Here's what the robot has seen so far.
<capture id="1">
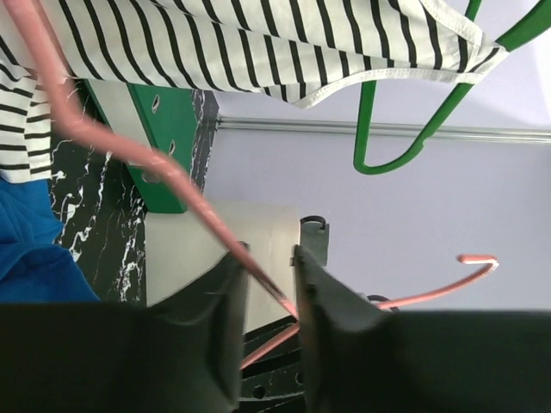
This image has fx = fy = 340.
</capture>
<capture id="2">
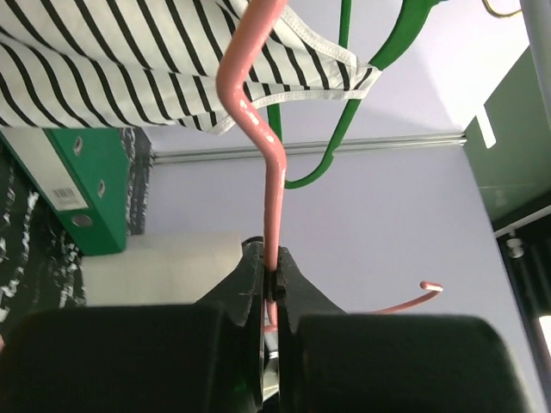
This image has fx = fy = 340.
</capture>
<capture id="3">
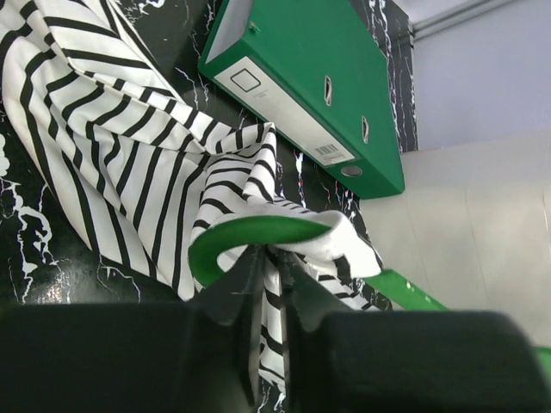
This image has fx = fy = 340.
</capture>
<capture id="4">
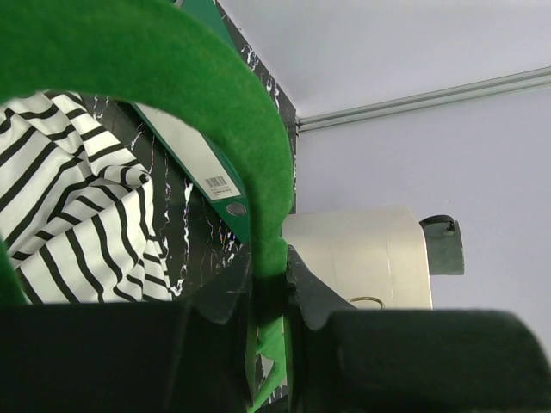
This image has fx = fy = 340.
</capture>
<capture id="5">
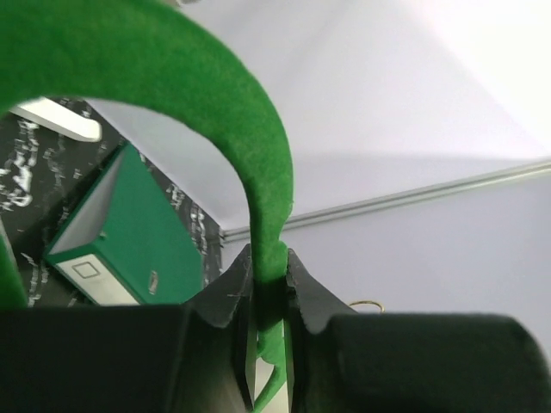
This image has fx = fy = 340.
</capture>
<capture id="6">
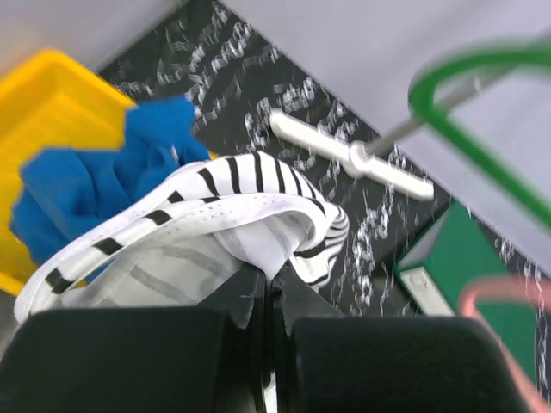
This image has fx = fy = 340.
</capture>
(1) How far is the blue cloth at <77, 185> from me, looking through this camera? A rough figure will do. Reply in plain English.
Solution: About 346 mm.
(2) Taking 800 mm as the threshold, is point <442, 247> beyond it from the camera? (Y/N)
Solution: N.
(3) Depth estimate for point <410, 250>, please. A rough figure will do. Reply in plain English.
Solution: Roughly 621 mm from the viewpoint.
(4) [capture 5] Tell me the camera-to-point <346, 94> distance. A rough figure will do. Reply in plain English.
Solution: The camera is 583 mm from point <346, 94>.
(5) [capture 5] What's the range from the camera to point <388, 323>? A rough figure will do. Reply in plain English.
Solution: 34 mm.
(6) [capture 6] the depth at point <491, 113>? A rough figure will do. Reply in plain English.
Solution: I'd estimate 579 mm.
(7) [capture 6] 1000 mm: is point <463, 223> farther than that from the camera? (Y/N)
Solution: N.
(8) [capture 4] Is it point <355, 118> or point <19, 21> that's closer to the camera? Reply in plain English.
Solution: Point <19, 21>.
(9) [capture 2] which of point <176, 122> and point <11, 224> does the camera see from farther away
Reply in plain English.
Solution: Point <11, 224>, by depth.
